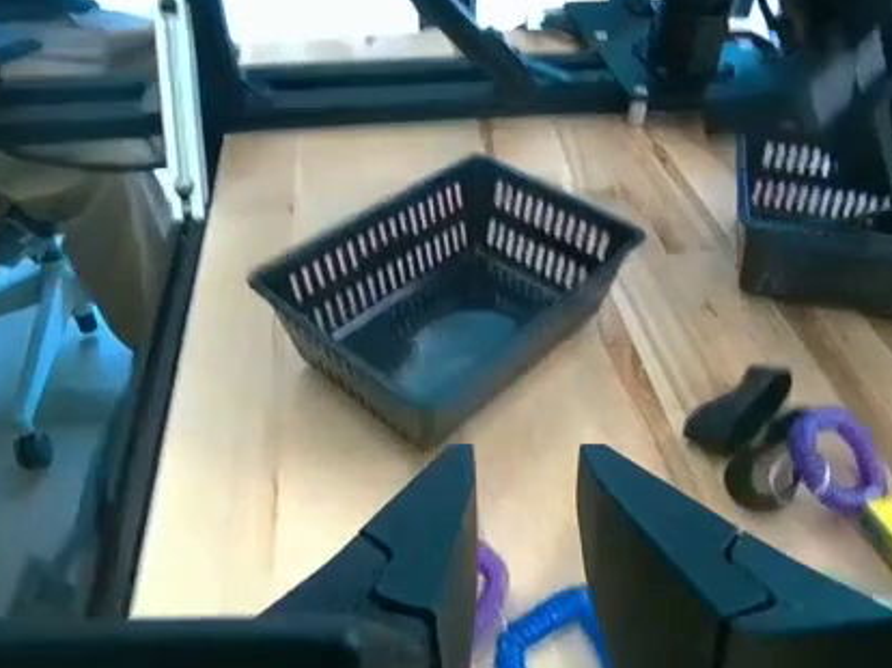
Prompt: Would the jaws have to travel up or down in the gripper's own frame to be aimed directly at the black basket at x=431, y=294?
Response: Move the gripper down.

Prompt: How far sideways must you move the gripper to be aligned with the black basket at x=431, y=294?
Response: Estimate: 3.4 cm left.

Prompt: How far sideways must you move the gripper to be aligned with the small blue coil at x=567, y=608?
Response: Estimate: 2.3 cm right.

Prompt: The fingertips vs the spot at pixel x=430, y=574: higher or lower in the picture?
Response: In the picture, the fingertips appear higher than the spot at pixel x=430, y=574.

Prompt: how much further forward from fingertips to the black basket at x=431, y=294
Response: Something like 27.2 cm.

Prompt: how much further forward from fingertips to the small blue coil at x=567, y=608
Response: That'd be 10.6 cm.

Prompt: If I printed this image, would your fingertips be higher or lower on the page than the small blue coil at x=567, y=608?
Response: In the image, the fingertips appear higher than the small blue coil at x=567, y=608.

